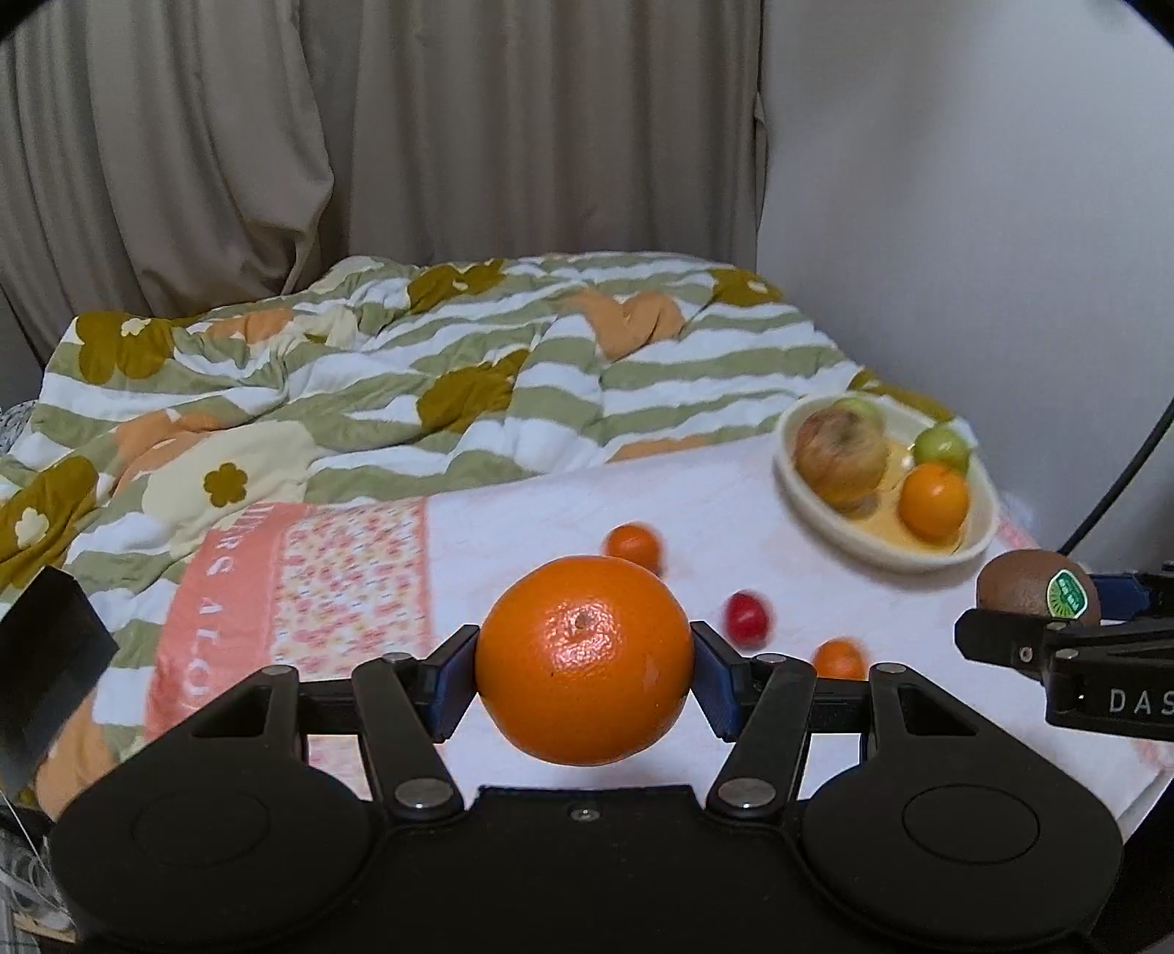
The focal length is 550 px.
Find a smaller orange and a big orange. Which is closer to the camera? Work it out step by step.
Smaller orange: pixel (935, 494), depth: about 34.3 cm
Big orange: pixel (585, 650), depth: about 11.9 cm
Depths: 11.9 < 34.3
Closer to the camera: big orange
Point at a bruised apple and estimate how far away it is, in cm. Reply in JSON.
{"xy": [841, 448], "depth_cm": 35.5}
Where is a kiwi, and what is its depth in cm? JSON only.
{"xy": [1021, 581], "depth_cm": 14.7}
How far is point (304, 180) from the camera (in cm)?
93.8
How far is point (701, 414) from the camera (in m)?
0.75
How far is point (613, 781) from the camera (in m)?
0.26
